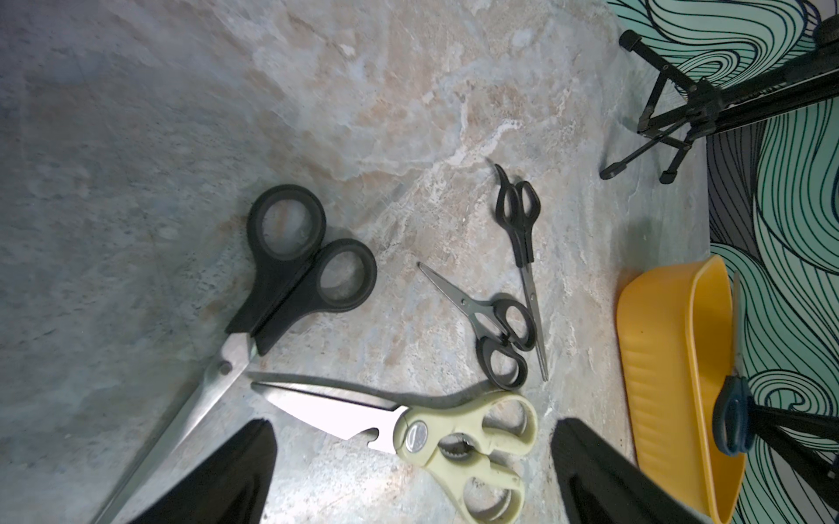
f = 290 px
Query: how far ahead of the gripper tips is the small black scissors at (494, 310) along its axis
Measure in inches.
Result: 4.4 inches
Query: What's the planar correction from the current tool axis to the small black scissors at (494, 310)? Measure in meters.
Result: Right by 0.057 meters / down by 0.032 meters
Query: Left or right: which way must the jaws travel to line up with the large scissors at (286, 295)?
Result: Left
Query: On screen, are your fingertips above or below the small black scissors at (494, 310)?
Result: Below
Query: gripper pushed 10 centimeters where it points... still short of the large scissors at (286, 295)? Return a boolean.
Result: False
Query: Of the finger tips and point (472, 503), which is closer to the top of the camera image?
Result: The finger tips
